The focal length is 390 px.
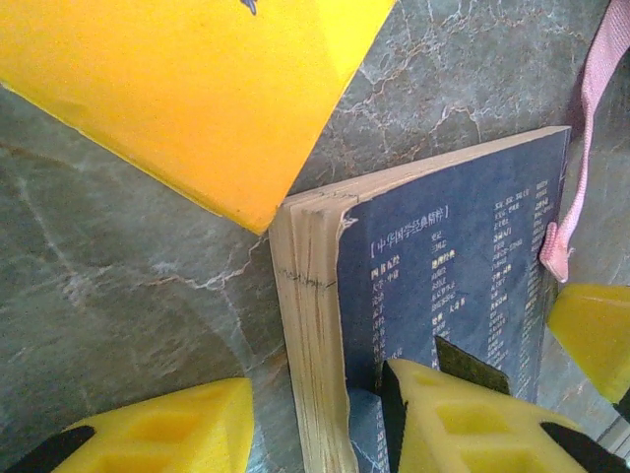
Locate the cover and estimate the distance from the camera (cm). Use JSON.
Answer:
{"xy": [453, 267], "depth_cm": 10.5}

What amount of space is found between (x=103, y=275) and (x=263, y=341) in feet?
0.131

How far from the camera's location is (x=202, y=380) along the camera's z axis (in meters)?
0.085

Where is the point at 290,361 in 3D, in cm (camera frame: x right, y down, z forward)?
(-0.5, 3.1, 9.8)

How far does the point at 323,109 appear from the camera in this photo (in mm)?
68

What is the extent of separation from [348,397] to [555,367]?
194mm

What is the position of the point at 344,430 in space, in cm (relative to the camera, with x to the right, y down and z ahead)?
(0.8, 4.4, 8.9)

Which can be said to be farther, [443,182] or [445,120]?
[445,120]

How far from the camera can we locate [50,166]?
0.198 feet

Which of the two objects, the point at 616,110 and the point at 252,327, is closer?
the point at 252,327

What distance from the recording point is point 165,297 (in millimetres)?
76

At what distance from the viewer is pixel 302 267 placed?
0.080 metres

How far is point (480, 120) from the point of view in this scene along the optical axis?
0.126 meters

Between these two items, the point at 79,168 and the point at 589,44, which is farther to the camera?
the point at 589,44

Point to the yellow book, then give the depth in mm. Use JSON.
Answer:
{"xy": [198, 89], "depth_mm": 55}

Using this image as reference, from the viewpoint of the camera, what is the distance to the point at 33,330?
6.4cm

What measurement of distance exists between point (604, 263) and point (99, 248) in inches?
10.69

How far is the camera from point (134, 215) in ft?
0.228

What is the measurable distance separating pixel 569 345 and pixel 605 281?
12.5cm
